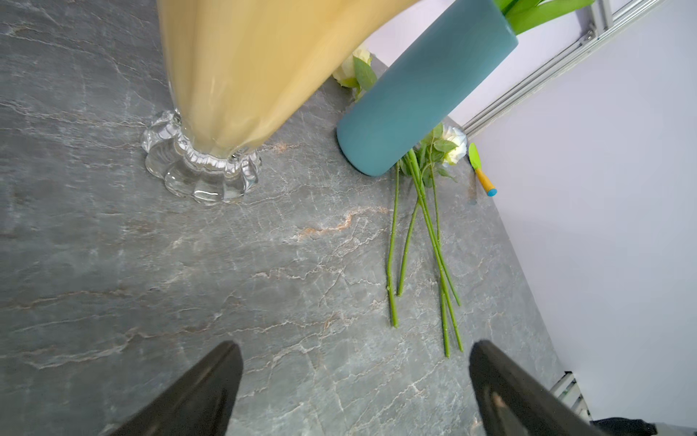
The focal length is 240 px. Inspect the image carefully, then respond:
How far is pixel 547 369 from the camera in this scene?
0.512m

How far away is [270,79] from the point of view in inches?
4.81

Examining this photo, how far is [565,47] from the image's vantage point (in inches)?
26.90

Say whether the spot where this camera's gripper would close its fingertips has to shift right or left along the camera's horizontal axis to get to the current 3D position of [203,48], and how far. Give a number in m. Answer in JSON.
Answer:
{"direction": "left", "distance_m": 0.064}

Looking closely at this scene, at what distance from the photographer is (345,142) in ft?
1.110

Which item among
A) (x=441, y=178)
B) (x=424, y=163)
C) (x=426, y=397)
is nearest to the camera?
(x=426, y=397)

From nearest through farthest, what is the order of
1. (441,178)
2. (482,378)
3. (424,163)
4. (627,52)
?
(482,378) < (424,163) < (441,178) < (627,52)

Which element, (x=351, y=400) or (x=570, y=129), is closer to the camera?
(x=351, y=400)

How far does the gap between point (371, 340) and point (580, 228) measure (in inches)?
25.93

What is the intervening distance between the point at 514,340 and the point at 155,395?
54.9 centimetres

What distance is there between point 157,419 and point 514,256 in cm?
78.0

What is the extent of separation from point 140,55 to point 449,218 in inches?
19.69

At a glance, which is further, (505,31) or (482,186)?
(482,186)

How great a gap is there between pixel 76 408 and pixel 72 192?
0.118m

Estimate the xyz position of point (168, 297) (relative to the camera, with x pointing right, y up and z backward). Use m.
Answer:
(-0.125, -0.053, -0.167)

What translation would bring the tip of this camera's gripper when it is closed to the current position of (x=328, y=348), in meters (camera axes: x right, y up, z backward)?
(-0.021, -0.064, -0.129)

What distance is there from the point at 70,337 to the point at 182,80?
0.473 ft

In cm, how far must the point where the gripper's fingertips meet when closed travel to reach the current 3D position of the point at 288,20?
12.5

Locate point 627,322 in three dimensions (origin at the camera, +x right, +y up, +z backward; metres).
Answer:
(0.599, -0.218, -0.528)

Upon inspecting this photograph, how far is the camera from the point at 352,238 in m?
0.301

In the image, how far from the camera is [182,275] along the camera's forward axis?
177 mm

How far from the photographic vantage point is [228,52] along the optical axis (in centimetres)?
10.5

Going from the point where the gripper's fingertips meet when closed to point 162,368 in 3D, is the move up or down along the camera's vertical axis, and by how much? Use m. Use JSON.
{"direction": "down", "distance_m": 0.039}

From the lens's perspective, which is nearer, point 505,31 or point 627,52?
point 505,31

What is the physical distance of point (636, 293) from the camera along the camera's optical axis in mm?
526

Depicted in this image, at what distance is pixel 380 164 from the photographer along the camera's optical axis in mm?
347

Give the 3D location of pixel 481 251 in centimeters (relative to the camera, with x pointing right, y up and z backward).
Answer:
(28.1, -7.5, -53.2)
